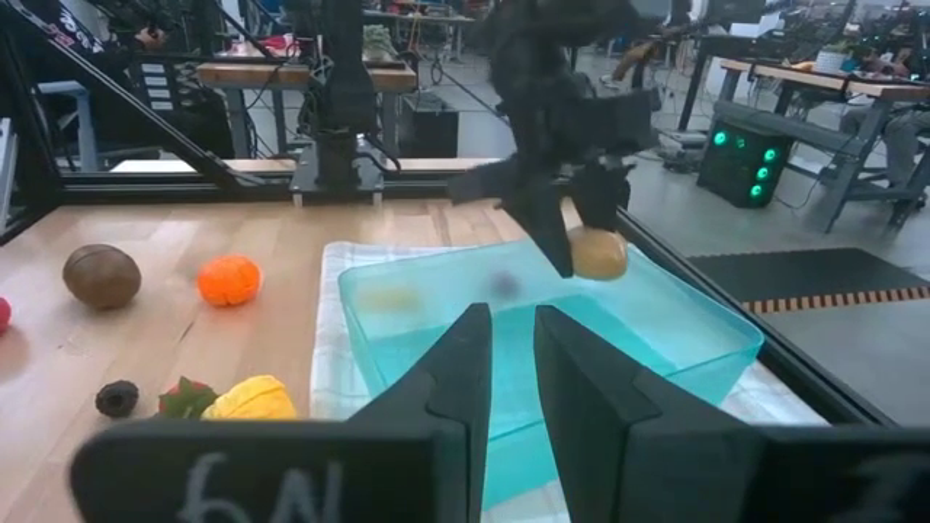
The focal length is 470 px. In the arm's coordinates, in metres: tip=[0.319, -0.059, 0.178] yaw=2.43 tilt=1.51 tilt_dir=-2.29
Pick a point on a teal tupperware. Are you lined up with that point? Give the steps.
Teal tupperware: at (683, 334)
Going straight down, the gripper lands: below the image
Error right in the image ≈ 0.179 m
Error up in the image ≈ 0.232 m
Image right, in the arm's axes = (cos(yaw), sin(yaw)) = (cos(2.43), sin(2.43)) = (-0.757, 0.653)
Image up, in the arm's axes = (-sin(yaw), cos(yaw)) = (-0.653, -0.757)
Move = error right × image right + error up × image up = 0.179 × (-0.757, 0.653) + 0.232 × (-0.653, -0.757) = (-0.287, -0.059) m
Target = tip + move = (0.319, -0.059) + (-0.287, -0.059) = (0.032, -0.118) m
Length of the move = √((-0.287)² + (-0.059)²) = 0.293 m
Lined up (within 0.02 m)? 0.293 ≥ 0.02, so no
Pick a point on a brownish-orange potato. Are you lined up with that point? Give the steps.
Brownish-orange potato: at (599, 246)
Going straight down, the gripper lands: below the image
Error right in the image ≈ 0.100 m
Error up in the image ≈ 0.247 m
Image right, in the arm's axes = (cos(yaw), sin(yaw)) = (cos(2.43), sin(2.43)) = (-0.757, 0.653)
Image up, in the arm's axes = (-sin(yaw), cos(yaw)) = (-0.653, -0.757)
Move = error right × image right + error up × image up = 0.100 × (-0.757, 0.653) + 0.247 × (-0.653, -0.757) = (-0.237, -0.122) m
Target = tip + move = (0.319, -0.059) + (-0.237, -0.122) = (0.082, -0.181) m
Length of the move = √((-0.237)² + (-0.122)²) = 0.267 m
Lined up (within 0.02 m)? 0.267 ≥ 0.02, so no
